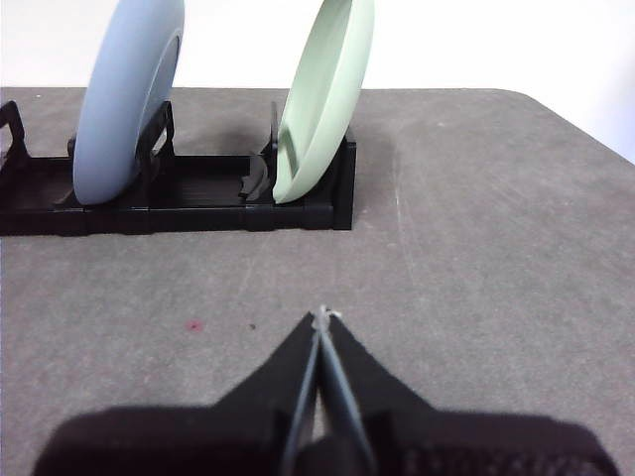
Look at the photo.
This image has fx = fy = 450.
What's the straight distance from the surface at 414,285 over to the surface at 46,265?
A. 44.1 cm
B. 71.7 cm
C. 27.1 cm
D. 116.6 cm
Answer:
C
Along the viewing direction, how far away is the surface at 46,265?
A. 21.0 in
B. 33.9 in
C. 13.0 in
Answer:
C
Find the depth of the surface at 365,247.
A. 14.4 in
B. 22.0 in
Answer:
A
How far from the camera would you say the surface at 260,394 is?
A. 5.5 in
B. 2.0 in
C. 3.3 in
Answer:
C
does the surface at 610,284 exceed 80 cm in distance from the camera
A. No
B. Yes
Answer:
A
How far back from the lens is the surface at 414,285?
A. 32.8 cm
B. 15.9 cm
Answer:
A
